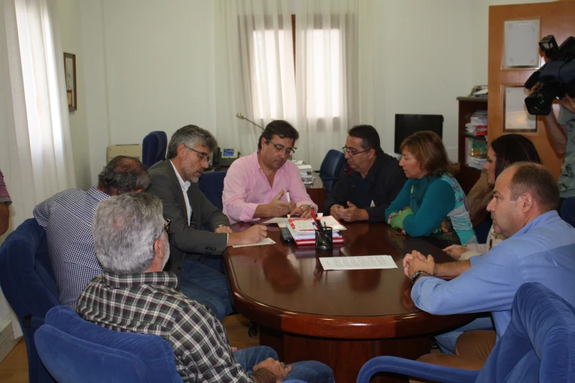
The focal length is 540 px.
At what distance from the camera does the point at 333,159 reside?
558 centimetres

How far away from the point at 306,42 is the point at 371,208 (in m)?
3.54

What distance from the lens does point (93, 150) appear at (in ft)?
19.5

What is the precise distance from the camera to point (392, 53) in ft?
21.0

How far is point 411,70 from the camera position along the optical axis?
6457 mm

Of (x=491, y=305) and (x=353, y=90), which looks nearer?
(x=491, y=305)

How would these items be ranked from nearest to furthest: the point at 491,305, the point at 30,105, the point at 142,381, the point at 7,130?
the point at 142,381, the point at 491,305, the point at 7,130, the point at 30,105

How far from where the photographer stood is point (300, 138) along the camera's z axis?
249 inches

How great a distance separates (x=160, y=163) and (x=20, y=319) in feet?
3.85

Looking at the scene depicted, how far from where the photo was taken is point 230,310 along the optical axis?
9.18 ft

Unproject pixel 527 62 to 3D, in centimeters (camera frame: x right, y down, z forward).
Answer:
(196, -105, 443)

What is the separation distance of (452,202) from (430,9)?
434 cm

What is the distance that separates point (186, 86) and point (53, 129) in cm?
224

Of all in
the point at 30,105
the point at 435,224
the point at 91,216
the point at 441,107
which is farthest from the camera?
the point at 441,107

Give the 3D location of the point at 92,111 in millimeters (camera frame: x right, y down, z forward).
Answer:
(-2114, -872, 5895)

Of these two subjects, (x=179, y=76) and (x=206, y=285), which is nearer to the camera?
(x=206, y=285)

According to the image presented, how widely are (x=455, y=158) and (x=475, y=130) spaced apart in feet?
2.97

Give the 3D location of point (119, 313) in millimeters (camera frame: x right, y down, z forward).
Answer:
(-434, 315, 1401)

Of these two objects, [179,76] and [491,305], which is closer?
[491,305]

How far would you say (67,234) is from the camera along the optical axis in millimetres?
2090

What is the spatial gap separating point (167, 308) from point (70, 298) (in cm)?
86

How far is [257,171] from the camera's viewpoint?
3.48m

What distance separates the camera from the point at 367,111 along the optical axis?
20.9ft
